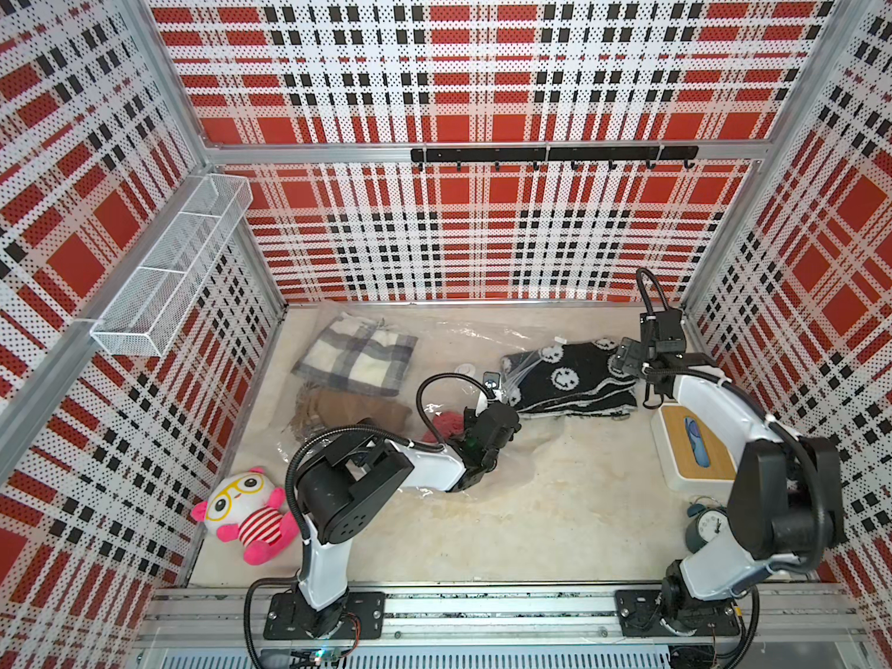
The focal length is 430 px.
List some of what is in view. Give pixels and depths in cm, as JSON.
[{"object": "pink striped plush toy", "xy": [244, 508], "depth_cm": 79.0}, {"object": "aluminium front rail", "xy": [777, 615], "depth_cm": 76.5}]
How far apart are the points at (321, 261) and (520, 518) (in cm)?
82.2
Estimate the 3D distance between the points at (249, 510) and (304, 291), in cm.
65.5
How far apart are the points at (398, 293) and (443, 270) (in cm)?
15.9
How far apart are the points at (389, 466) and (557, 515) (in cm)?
48.2
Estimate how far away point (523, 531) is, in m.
0.86
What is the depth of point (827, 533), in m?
0.46
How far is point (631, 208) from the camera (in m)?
1.05
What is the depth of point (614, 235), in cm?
112.1
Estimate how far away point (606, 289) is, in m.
1.26
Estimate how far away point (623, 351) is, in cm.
87.1
